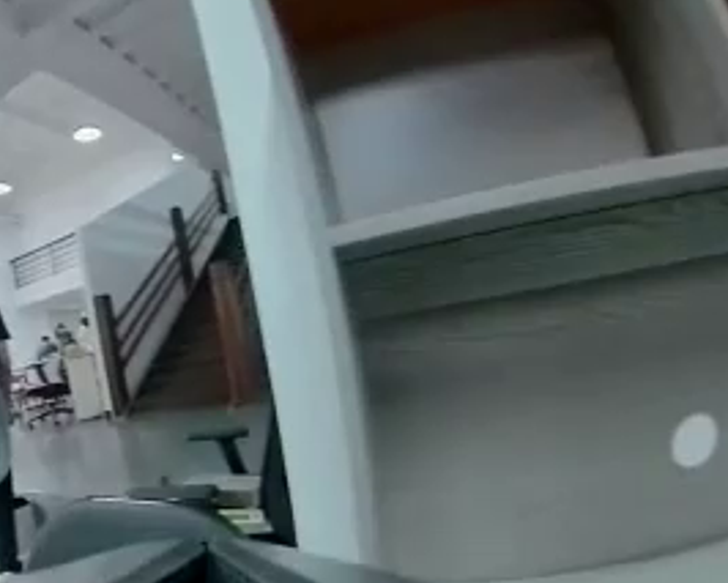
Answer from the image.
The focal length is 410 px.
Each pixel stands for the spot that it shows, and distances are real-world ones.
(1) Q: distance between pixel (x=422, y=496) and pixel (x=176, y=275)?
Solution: 5.02 meters.
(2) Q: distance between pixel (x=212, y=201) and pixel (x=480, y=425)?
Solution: 6.62 meters.
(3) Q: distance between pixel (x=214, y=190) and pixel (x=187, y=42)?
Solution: 4.51 meters.
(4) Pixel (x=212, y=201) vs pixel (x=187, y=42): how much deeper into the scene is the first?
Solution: 4.05 meters.
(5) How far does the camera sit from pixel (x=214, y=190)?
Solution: 6.56 meters.
